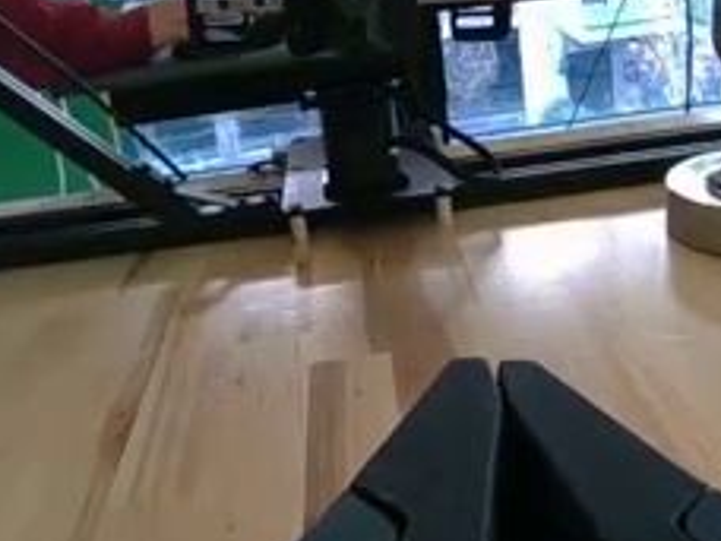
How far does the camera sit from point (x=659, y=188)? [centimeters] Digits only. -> 75.0
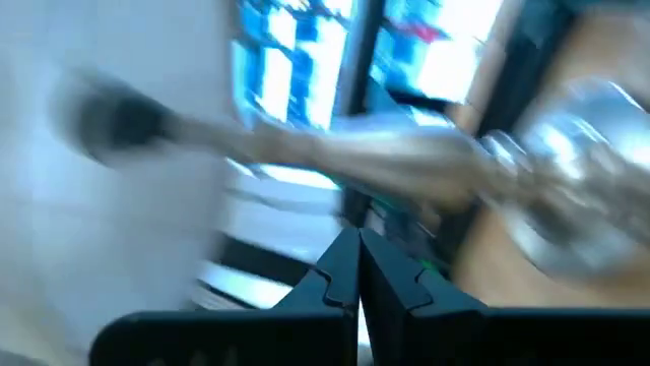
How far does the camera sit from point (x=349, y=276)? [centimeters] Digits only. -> 7.1
